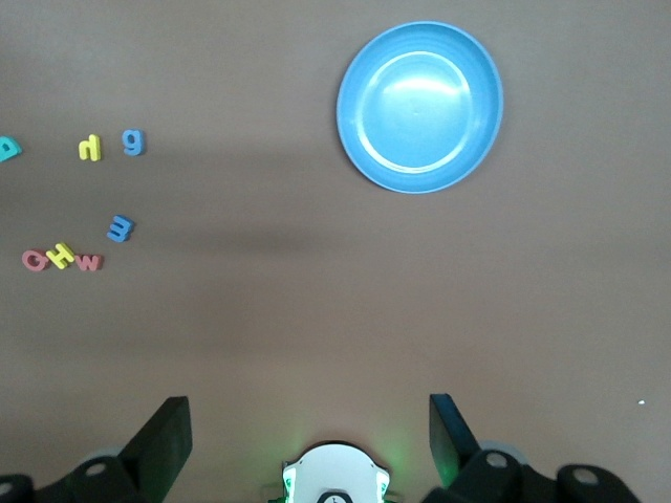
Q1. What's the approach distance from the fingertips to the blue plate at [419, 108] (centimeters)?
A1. 36.5 centimeters.

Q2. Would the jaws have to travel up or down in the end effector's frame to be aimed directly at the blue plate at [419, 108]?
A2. Up.

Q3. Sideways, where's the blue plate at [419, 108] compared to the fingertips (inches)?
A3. Right 4.6 inches.

